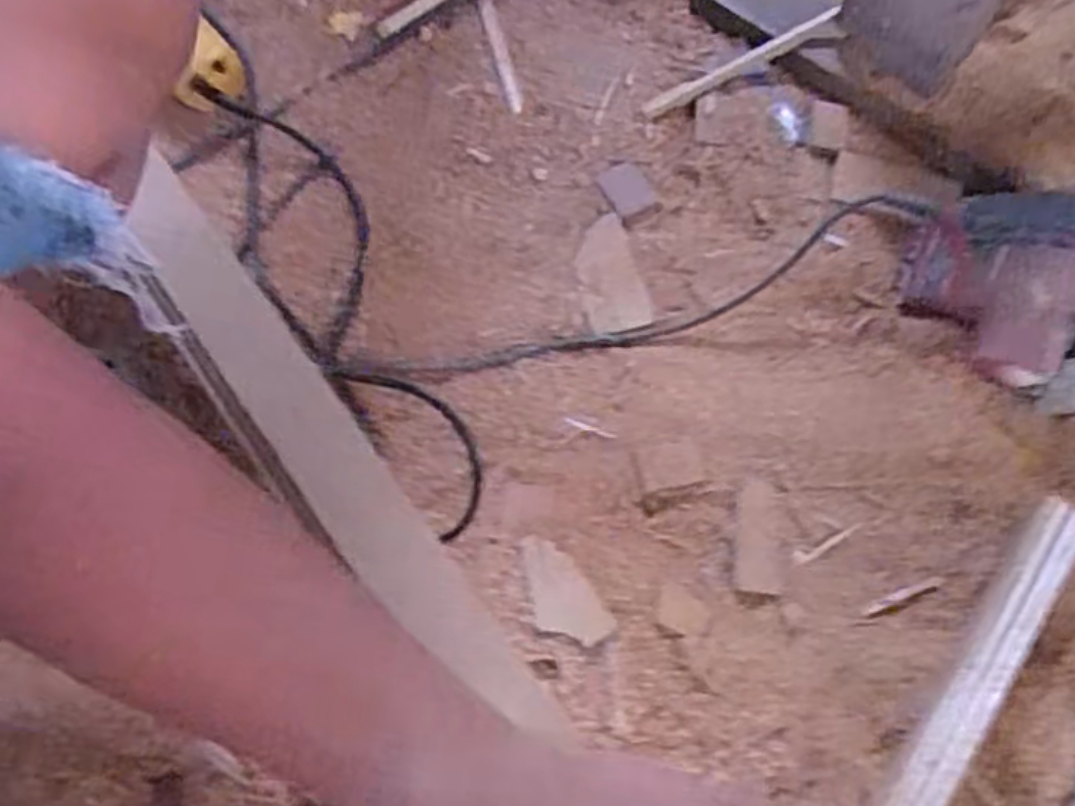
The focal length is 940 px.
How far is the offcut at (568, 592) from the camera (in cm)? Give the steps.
Opposite edges: (521, 541), (592, 648)
Actual span ~ 8.4 cm
Apparent span = sqrt((592 - 521)**2 + (648 - 541)**2) = 128 px
Distance from the camera = focal length * actual span / apparent span = 940 * 8.4 / 128 = 61.7 cm
